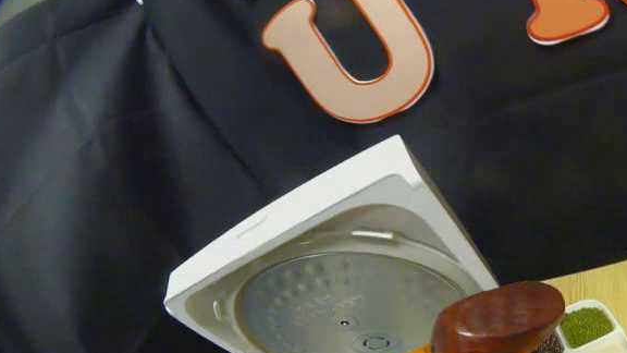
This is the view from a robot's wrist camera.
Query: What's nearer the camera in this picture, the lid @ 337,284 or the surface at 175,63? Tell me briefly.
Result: Going with the lid @ 337,284.
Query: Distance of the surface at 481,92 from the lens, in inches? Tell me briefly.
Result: I'd say 17.4 in.
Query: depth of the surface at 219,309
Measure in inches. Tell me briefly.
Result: Close to 9.3 in.
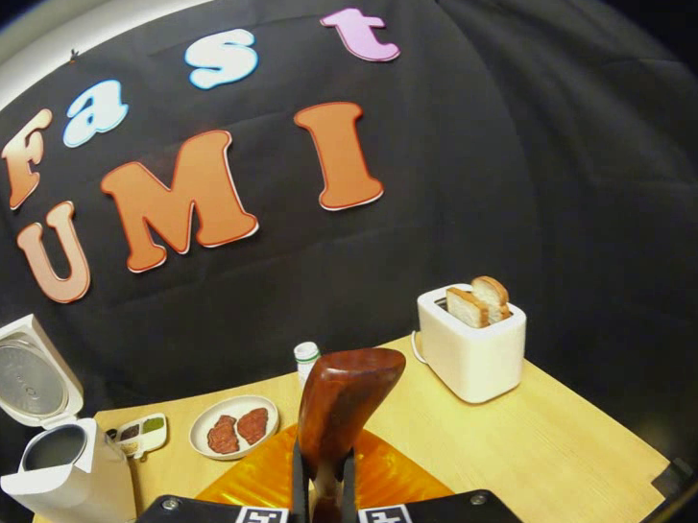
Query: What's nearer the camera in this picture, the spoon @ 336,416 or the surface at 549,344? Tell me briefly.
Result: Going with the spoon @ 336,416.
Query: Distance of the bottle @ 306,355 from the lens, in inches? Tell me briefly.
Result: I'd say 16.8 in.
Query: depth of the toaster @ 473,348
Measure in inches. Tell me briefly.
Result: Close to 15.6 in.
